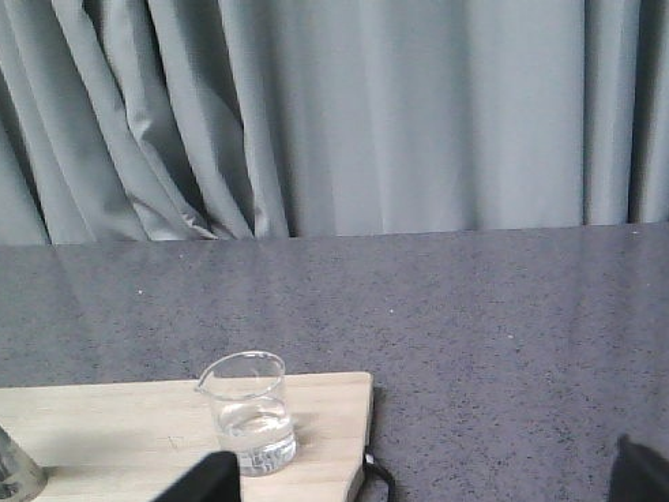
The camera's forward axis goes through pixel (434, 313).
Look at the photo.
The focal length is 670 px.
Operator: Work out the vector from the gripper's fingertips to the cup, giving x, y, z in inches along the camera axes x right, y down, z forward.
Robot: (-4.7, 0.5, 11.6)
